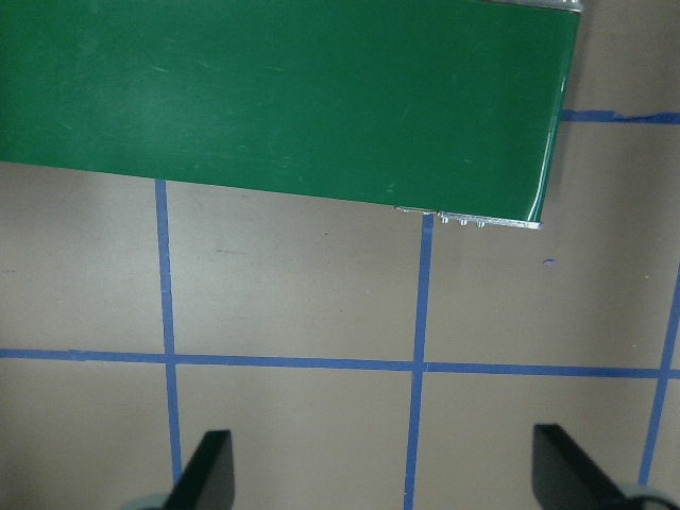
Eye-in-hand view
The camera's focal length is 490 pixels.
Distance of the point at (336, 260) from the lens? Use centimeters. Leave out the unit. 46.2
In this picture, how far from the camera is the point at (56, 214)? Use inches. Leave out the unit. 18.0
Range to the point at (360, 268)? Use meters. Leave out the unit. 0.463
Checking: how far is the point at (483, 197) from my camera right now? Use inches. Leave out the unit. 14.7
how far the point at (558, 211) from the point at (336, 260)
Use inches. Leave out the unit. 8.2
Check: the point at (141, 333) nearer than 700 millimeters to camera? yep
